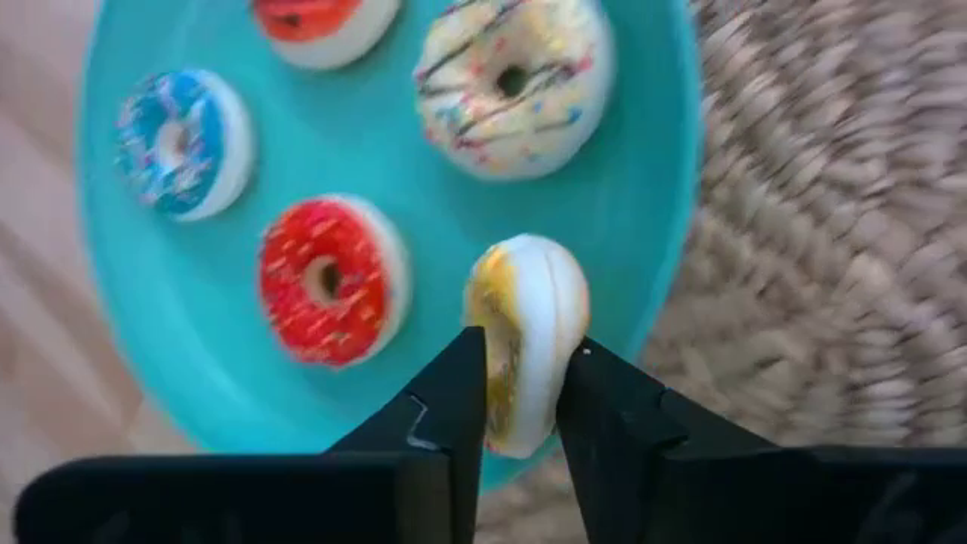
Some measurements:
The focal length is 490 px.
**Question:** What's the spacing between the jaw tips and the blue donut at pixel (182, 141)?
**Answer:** 13.3 centimeters

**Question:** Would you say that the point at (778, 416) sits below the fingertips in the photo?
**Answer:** yes

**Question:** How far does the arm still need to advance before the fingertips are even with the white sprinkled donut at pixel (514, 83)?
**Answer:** 3.0 centimeters

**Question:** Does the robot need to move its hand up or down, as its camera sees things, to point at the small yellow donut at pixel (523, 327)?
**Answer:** up

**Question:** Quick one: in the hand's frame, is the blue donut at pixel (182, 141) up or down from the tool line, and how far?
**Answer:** up: 3.9 centimeters

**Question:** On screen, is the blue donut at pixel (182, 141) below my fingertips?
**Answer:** no

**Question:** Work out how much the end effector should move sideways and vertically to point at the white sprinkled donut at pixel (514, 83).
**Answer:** left: 0.2 centimeters, up: 5.6 centimeters

